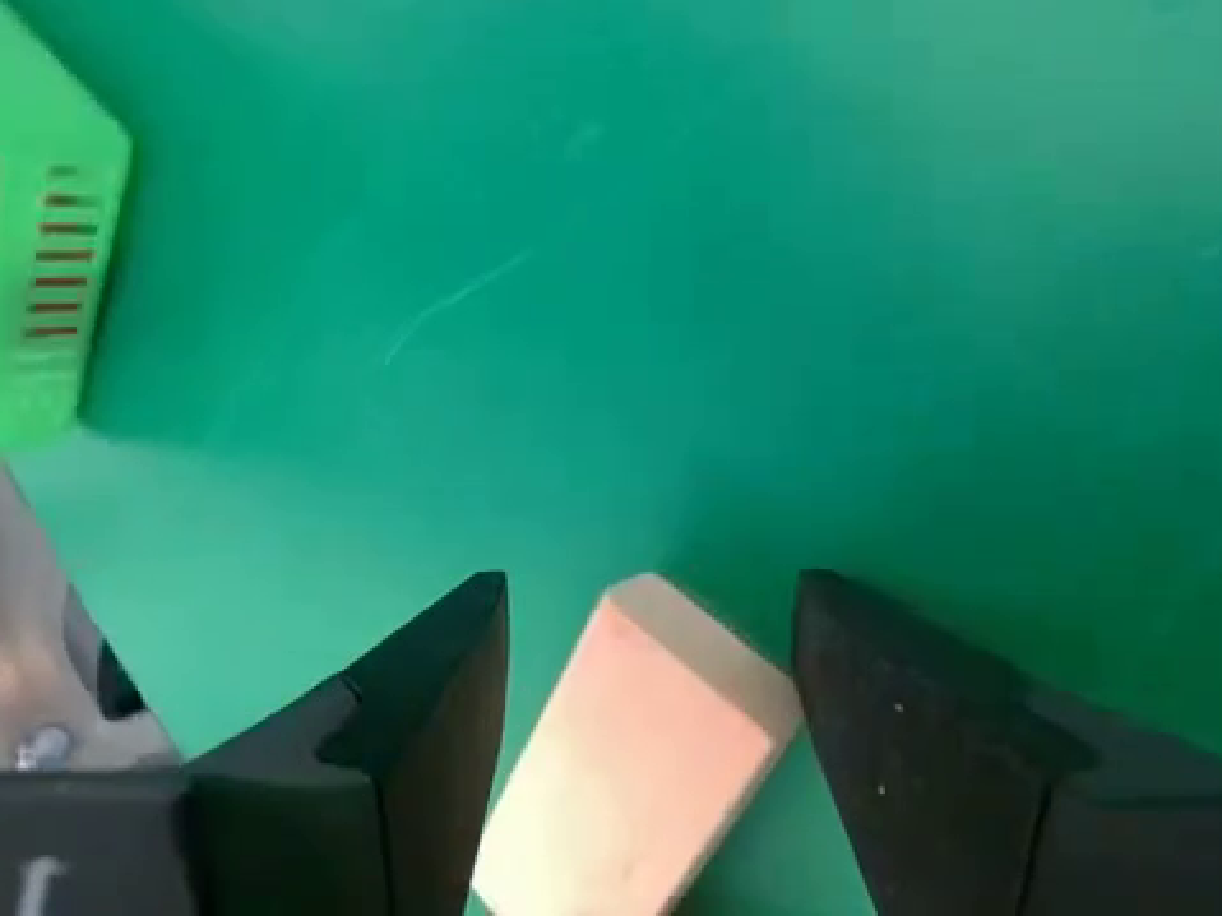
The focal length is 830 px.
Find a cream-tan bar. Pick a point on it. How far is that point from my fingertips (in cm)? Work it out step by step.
Where the fingertips would meet: pixel (647, 604), depth ≈ 10.9 cm
Cream-tan bar: pixel (644, 748), depth ≈ 11.6 cm
Forward = object depth - fingertip depth = 11.6 - 10.9 = 0.7 cm
Right of the fingertips ≈ 0.0 cm
Down from the fingertips ≈ 2.2 cm
Distance = sqrt(forward^2 + right^2 + down^2) = sqrt(0.7^2 + 0.0^2 + 2.2^2) = 2.3 cm
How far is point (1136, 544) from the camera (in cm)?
9.0
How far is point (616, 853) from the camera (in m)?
0.12
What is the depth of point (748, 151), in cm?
11.1
